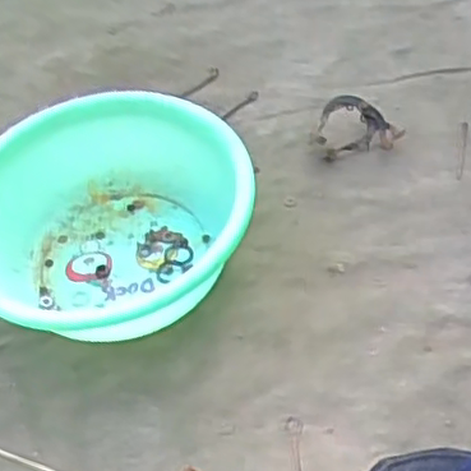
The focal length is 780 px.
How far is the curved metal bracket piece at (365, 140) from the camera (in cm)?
106.6
